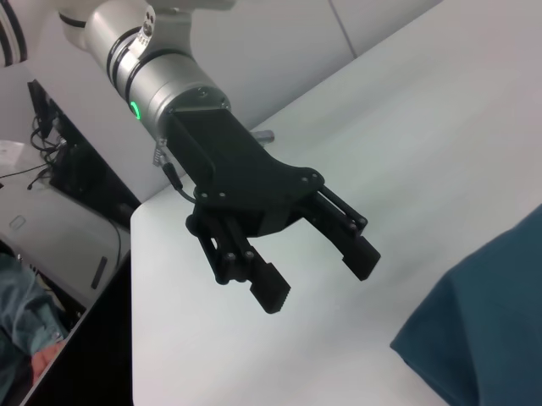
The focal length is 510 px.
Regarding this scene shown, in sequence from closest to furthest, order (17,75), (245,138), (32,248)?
(245,138)
(17,75)
(32,248)

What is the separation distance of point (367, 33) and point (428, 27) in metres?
0.097

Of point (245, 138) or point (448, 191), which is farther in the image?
point (448, 191)

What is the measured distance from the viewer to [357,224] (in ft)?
0.960

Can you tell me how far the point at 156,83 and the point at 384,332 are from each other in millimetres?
222

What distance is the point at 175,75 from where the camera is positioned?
0.325m

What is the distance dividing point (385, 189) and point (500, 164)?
0.325 feet

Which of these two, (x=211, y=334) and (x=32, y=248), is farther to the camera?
(x=32, y=248)

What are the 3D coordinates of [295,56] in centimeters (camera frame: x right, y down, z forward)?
(2.7, -21.4, 74.1)

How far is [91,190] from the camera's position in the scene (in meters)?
1.853

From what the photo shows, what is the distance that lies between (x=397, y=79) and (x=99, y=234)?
61.25 inches

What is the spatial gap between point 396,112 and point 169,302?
319 millimetres

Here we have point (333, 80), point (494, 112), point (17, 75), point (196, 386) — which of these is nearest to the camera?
point (196, 386)

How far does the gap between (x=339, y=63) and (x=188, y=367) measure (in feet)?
1.688

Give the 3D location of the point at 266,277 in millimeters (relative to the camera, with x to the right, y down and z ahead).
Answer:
(-5, 37, 259)

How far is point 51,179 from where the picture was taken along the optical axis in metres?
1.790

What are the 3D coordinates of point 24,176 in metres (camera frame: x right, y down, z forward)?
(-0.853, -0.095, 1.762)

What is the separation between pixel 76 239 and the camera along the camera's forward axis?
191.8 cm

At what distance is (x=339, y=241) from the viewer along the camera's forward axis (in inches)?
11.78

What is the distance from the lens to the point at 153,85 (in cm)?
32.5

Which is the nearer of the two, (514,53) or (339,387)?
(339,387)

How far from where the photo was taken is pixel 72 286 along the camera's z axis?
200.5 centimetres

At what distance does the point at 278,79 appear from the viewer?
2.470 feet
